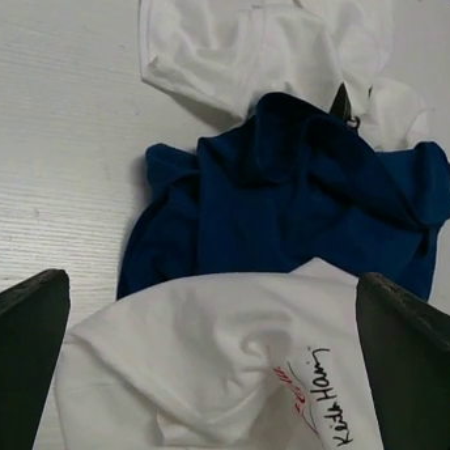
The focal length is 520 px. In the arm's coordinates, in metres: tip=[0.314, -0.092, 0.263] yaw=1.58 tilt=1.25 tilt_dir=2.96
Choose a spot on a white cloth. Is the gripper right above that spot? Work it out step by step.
White cloth: at (321, 30)
Going straight down, the gripper lands at: (44, 343)
Offset right in the image ≈ 0.201 m
Offset up in the image ≈ 0.287 m
Image right, in the arm's axes = (cos(yaw), sin(yaw)) = (cos(1.58), sin(1.58)) = (-0.009, 1.000)
Image up, in the arm's axes = (-sin(yaw), cos(yaw)) = (-1.000, -0.009)
Move = offset right × image right + offset up × image up = 0.201 × (-0.009, 1.000) + 0.287 × (-1.000, -0.009) = (-0.289, 0.198) m
Target = tip + move = (0.314, -0.092) + (-0.289, 0.198) = (0.025, 0.106) m
Distance to move = √((-0.289)² + 0.198²) = 0.350 m
Lined up (within 0.02 m)? 0.350 ≥ 0.02, so no
